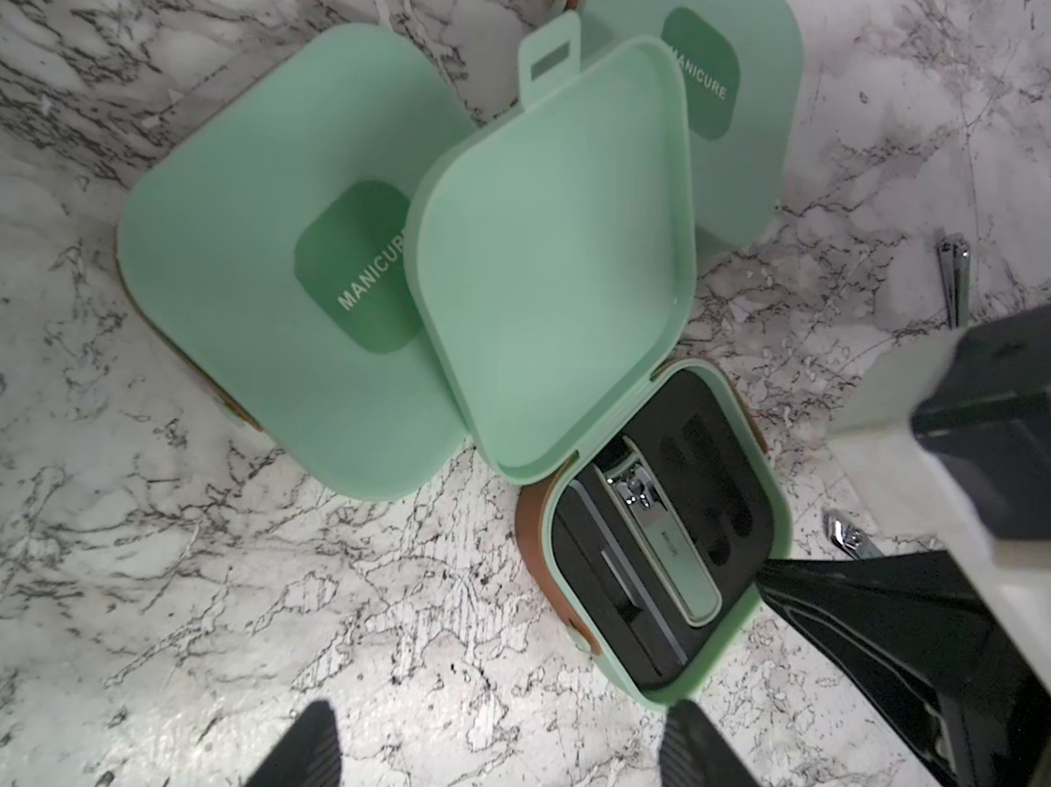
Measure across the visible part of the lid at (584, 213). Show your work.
Actual size: about 11.1 cm
Edges: (455, 396), (681, 78)
Apparent size = sqrt((681 - 455)^2 + (396 - 78)^2) = 390 px
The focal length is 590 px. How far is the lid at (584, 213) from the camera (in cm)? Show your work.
Distance from the camera = focal length * actual size / apparent size = 590 * 11.1 / 390 = 16.8 cm
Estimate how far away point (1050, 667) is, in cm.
10.5
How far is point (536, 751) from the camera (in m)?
0.221
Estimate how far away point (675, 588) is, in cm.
23.1
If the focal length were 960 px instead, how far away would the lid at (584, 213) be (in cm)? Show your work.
Distance from the camera = focal length * actual size / apparent size = 960 * 11.1 / 390 = 27.3 cm
